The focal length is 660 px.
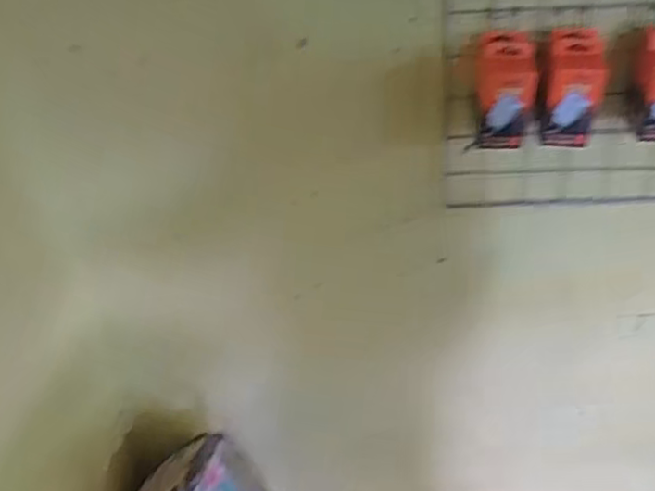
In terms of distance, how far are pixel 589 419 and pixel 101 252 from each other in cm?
91.1

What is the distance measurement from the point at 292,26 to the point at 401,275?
429mm

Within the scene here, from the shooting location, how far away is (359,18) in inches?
38.13

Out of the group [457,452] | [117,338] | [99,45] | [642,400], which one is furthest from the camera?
[457,452]

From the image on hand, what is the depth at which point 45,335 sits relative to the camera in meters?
0.994

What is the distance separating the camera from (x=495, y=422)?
1259mm

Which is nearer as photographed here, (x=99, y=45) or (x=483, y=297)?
(x=99, y=45)

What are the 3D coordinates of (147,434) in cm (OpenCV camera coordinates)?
(-35.1, 36.8, 130.9)

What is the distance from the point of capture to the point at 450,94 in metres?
0.828

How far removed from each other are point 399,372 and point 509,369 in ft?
0.639

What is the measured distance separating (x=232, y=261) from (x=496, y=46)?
0.515 m

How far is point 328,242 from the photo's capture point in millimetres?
1004

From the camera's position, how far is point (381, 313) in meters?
1.126

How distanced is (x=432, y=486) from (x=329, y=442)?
0.252m

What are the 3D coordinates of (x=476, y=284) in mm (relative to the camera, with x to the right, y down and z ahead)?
(242, 63, 1076)

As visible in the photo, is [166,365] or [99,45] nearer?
[99,45]

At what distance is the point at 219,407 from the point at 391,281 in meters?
0.447

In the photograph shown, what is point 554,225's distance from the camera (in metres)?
0.979

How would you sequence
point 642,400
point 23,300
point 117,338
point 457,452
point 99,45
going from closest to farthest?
1. point 99,45
2. point 23,300
3. point 117,338
4. point 642,400
5. point 457,452

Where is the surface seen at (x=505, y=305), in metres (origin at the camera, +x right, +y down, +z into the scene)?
(0.293, 0.098, 1.097)

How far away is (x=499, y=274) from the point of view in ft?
3.465

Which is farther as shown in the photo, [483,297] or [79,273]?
[483,297]

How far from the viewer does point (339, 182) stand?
91.5 cm
